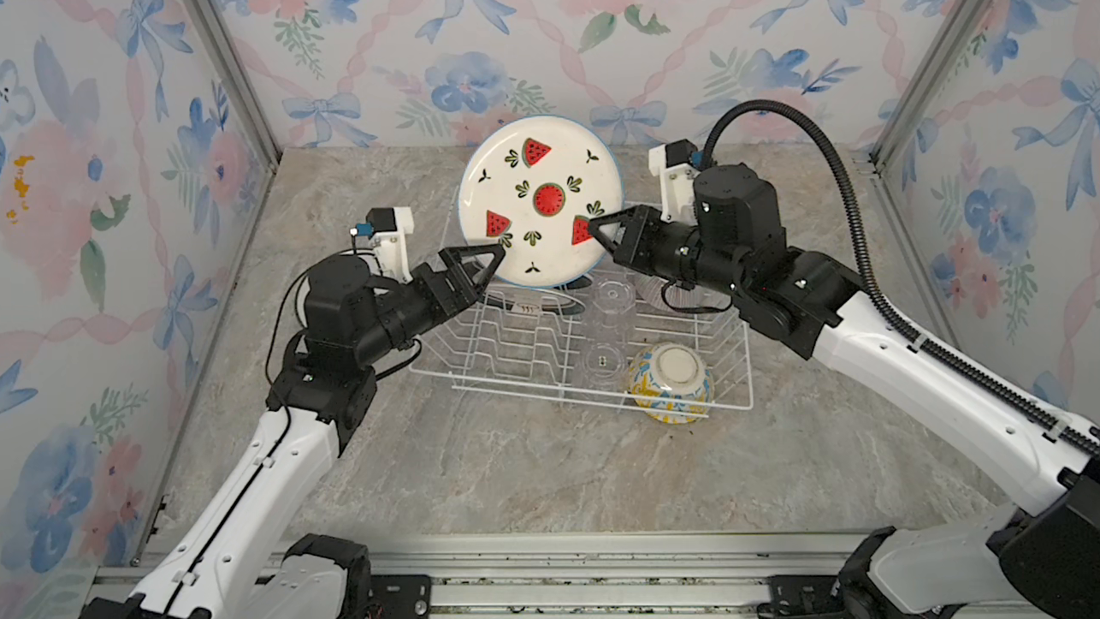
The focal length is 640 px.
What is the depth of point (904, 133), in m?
1.162
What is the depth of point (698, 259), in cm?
61.3
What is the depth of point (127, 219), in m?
0.824
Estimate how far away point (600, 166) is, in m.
0.739
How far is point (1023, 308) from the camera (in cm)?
90.7
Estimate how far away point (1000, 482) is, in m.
0.453
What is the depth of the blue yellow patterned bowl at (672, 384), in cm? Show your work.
Edges: (672, 342), (672, 425)
True span ≈ 11.1 cm
Span in the image = 425 - 342 = 83 px
Depth = focal length * true span / span in the image = 640 * 11.1 / 83 = 85.6 cm
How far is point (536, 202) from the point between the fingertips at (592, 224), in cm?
7.3
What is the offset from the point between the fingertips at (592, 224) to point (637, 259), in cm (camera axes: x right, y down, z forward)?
3.8, 3.5, -9.8
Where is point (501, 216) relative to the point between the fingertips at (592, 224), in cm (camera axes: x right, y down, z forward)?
-10.7, -1.0, 3.1
